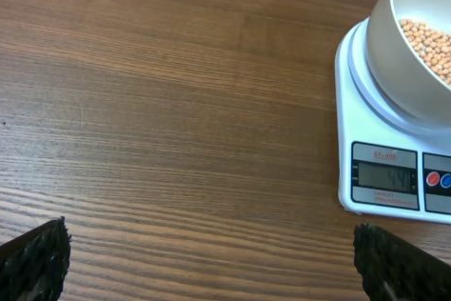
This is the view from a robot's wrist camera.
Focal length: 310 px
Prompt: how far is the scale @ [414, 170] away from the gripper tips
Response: 26.2 cm

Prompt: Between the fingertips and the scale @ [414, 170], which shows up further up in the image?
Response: the scale @ [414, 170]

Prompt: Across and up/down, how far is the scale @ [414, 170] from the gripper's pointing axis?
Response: 18.1 cm to the right; 8.7 cm down

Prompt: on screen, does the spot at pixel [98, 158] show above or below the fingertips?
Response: above

